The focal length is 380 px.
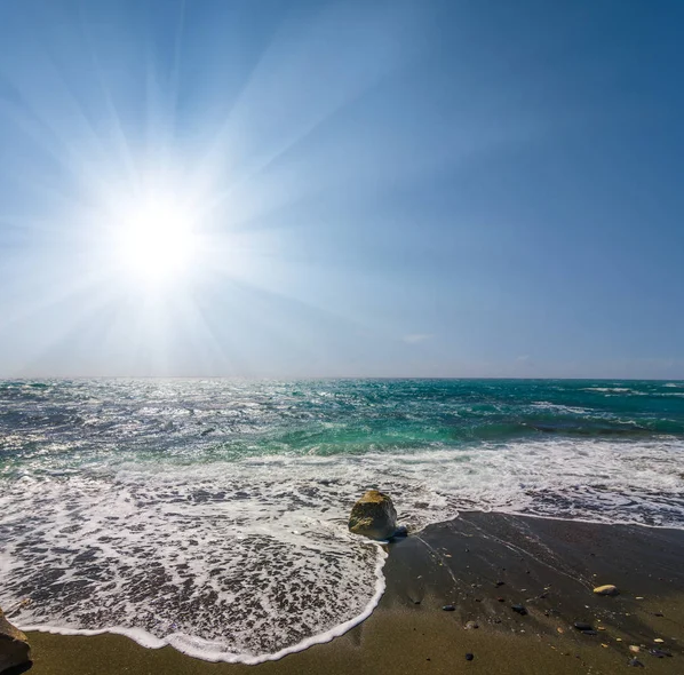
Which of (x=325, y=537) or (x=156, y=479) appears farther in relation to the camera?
(x=156, y=479)

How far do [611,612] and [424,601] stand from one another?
85.8 inches

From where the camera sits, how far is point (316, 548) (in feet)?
20.0

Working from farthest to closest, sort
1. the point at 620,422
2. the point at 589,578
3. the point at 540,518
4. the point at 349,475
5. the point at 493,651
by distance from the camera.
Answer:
the point at 620,422, the point at 349,475, the point at 540,518, the point at 589,578, the point at 493,651

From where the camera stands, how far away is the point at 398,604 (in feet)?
15.1

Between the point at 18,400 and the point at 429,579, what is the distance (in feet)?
131

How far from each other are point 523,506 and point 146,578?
775 centimetres

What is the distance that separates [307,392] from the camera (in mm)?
53713

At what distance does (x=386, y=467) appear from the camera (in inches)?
486

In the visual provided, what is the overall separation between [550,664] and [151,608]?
429 centimetres

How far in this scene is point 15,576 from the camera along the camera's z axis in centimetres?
512

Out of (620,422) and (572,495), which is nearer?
(572,495)

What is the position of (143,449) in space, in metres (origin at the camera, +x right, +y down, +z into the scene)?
(-7.81, 4.45, 14.73)

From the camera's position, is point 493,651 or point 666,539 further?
point 666,539

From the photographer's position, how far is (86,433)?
17789 millimetres

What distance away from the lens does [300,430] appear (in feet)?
63.4

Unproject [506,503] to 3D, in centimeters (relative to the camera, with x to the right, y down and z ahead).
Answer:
(384, 394, 877)

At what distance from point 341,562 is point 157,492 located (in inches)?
230

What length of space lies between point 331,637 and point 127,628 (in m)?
2.17

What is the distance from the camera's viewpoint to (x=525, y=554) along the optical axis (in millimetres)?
6114

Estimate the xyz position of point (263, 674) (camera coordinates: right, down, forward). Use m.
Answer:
(-0.71, 3.07, 3.39)

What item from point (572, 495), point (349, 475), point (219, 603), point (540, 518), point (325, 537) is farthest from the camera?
point (349, 475)

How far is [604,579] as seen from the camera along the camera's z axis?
17.4ft
